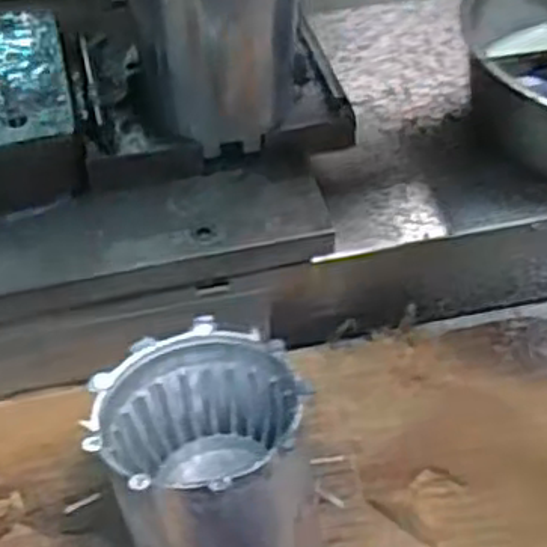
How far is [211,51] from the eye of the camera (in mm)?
473

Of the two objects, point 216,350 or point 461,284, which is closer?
point 216,350

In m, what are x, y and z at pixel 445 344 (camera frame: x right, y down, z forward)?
(0.105, 0.043, 0.563)

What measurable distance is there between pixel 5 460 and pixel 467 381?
271 millimetres

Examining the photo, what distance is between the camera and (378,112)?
2.068ft

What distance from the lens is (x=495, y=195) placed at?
57.7cm

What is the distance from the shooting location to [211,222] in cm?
49.6

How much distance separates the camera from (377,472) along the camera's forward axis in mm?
499

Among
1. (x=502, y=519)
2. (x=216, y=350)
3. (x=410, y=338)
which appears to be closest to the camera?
(x=216, y=350)

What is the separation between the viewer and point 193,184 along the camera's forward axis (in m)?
0.510

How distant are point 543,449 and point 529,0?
0.286 meters

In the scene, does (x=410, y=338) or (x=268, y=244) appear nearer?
(x=268, y=244)

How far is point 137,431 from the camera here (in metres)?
0.430

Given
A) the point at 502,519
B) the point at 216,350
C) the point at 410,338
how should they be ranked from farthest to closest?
1. the point at 410,338
2. the point at 502,519
3. the point at 216,350

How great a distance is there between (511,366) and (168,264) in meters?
0.216

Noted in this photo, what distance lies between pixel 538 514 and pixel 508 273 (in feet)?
0.545

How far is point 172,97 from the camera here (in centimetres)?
49.2

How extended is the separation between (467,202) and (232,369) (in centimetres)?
21.3

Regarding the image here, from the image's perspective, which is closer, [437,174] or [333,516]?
[333,516]

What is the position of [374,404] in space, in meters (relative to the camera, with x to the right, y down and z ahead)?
(0.058, 0.076, 0.533)

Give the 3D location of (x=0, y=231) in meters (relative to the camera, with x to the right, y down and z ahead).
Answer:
(-0.148, -0.023, 0.488)

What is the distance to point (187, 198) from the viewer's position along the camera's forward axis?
505 millimetres

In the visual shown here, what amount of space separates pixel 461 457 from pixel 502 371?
2.67 inches
